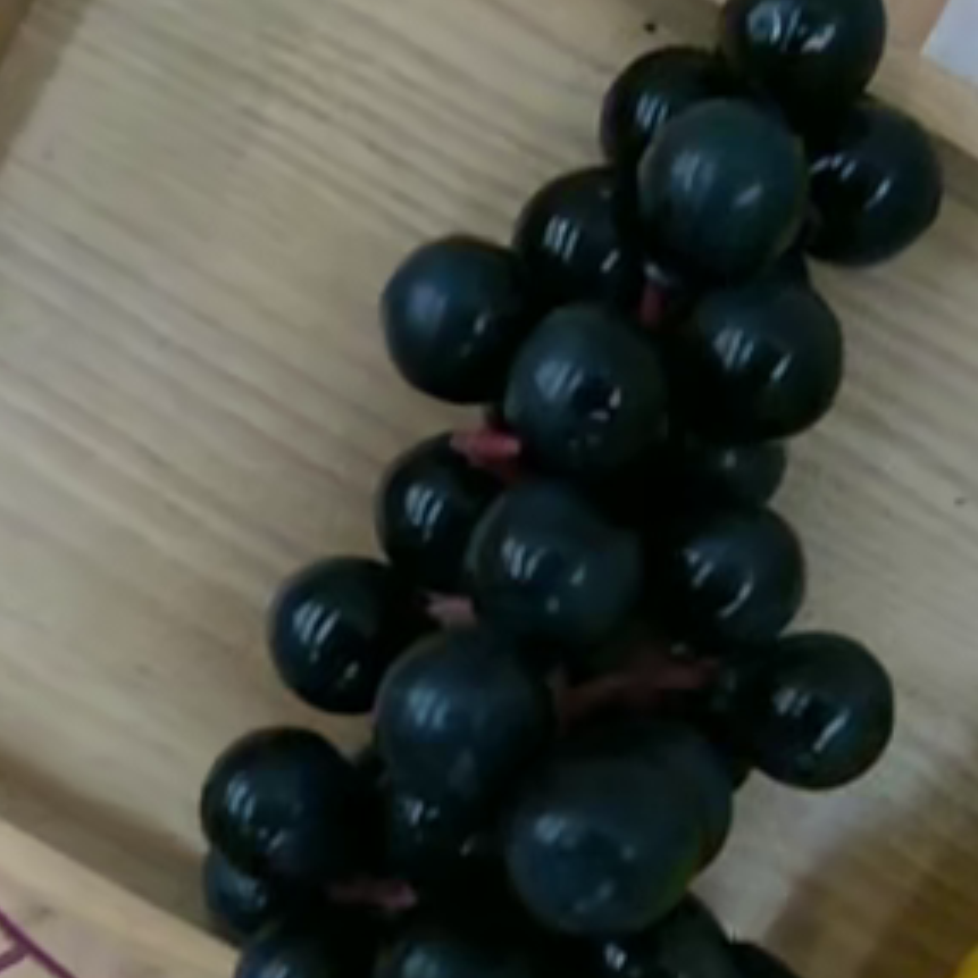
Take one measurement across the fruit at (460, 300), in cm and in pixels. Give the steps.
Actual span ≈ 1.9 cm
Endpoints: (420, 386), (487, 244)
Span in pixels = sqrt((487 - 420)^2 + (386 - 244)^2) = 157 px
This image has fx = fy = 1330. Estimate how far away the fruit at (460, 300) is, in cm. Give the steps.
Depth = focal length * actual span / span in pixels = 1330 * 1.9 / 157 = 16.1 cm
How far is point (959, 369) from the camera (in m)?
0.192
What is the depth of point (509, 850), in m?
0.141
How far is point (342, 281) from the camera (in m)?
0.193
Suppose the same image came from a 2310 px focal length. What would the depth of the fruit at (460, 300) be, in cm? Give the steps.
Depth = focal length * actual span / span in pixels = 2310 * 1.9 / 157 = 28.0 cm
